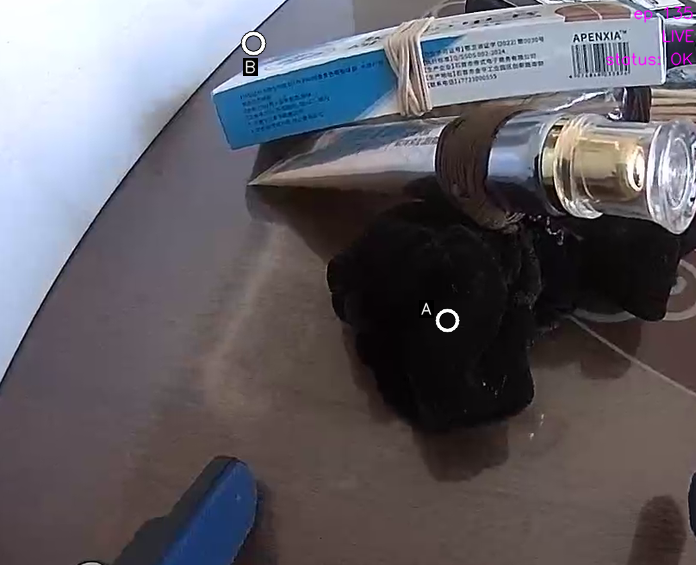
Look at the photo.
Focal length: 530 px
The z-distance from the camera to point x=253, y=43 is 250 mm.
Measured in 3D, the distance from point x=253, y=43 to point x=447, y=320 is 212 mm.
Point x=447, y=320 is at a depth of 98 mm.
